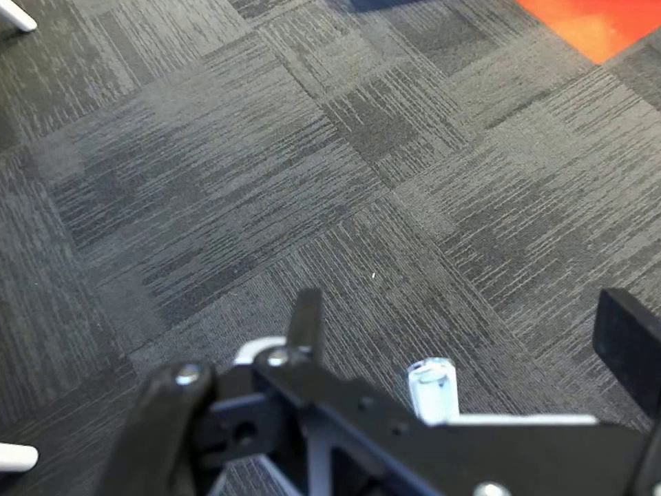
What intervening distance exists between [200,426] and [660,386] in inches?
4.34

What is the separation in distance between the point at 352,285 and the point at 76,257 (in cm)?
59.2

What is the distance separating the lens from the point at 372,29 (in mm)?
1326

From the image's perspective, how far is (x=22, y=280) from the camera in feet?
3.596

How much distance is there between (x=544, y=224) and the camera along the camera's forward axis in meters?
1.033

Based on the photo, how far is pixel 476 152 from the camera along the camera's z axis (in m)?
1.129

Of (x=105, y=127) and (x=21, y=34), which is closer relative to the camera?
(x=105, y=127)

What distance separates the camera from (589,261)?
98.7 centimetres

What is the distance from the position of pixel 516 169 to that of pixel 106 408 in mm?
962

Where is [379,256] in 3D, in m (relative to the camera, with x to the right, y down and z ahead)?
(0.103, 0.018, 1.041)

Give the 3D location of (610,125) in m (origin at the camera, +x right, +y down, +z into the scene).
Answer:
(0.642, -0.282, 1.123)

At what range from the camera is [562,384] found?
35.14 inches

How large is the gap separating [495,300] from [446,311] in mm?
99

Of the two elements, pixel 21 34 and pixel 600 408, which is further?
pixel 21 34

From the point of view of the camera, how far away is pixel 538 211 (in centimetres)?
104.8

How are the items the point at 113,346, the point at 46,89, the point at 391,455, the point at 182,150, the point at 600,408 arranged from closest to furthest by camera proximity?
1. the point at 391,455
2. the point at 600,408
3. the point at 113,346
4. the point at 182,150
5. the point at 46,89

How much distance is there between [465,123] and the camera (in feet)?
3.828

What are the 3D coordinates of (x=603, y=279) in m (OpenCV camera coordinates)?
(0.540, 0.062, 0.968)

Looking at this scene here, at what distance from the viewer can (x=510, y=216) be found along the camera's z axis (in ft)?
3.443

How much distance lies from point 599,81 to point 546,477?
133.6 centimetres

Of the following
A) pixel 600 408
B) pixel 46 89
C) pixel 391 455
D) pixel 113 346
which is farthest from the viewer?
pixel 46 89

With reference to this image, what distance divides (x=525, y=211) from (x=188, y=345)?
740 millimetres

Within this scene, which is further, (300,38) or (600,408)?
(300,38)
